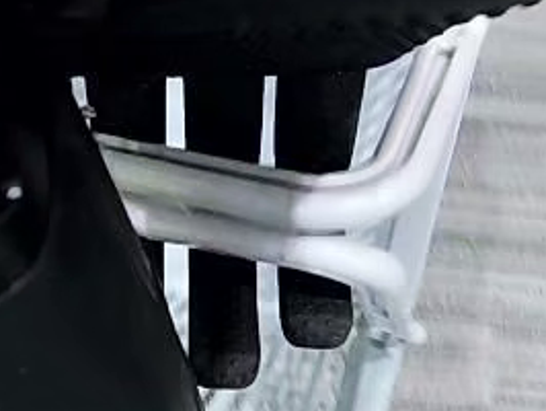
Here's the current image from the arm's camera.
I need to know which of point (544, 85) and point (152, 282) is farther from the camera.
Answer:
I think point (544, 85).
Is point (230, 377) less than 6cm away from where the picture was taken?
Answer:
No.
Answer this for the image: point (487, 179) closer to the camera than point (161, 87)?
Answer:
No.
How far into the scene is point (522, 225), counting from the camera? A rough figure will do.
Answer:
Point (522, 225) sits about 73cm away.
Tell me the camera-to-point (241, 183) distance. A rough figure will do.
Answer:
Somewhere near 9cm.
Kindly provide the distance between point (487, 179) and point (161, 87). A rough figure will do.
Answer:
They're about 68cm apart.
